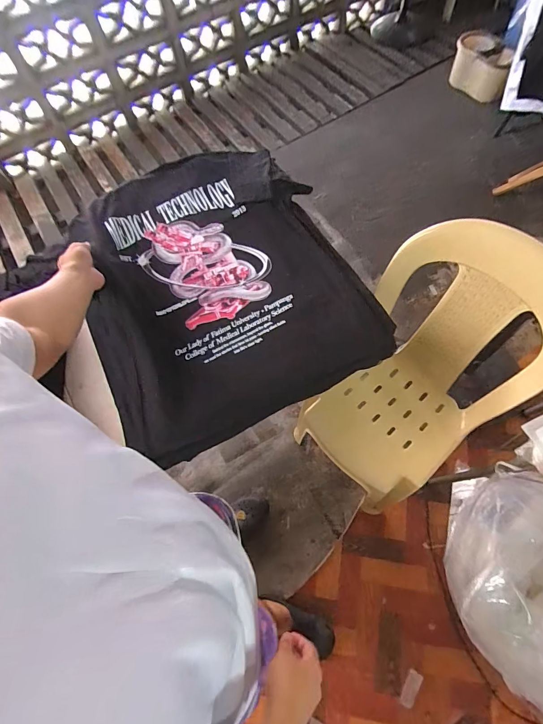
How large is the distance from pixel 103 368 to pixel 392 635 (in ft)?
3.996

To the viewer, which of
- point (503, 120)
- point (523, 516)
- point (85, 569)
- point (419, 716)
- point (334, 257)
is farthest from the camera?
point (503, 120)

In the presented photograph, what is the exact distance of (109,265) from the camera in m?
0.780

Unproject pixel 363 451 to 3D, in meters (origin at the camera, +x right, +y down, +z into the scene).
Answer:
(0.247, 0.242, 0.963)

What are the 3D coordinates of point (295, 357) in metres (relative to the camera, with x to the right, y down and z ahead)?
(0.047, -0.009, 0.717)

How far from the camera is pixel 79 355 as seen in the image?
27.48 inches

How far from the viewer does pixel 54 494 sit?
0.228m

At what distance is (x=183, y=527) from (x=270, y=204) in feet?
2.307

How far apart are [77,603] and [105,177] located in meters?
2.582

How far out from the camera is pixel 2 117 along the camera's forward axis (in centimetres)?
208.4

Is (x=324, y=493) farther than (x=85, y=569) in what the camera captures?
Yes

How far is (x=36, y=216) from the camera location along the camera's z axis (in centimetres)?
217.4

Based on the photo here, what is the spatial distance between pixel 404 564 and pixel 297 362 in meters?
0.977

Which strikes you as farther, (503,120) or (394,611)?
(503,120)

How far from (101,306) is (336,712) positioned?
1324 mm

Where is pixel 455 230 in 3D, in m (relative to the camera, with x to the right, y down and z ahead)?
(0.409, -0.292, 0.794)

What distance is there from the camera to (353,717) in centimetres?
106.6

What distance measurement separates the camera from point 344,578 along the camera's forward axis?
1.255 meters

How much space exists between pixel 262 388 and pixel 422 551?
3.239ft

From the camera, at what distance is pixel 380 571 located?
4.101 feet

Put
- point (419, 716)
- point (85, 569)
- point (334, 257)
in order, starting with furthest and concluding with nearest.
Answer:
1. point (419, 716)
2. point (334, 257)
3. point (85, 569)

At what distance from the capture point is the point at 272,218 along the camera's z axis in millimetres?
819

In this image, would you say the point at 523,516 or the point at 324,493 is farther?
the point at 324,493
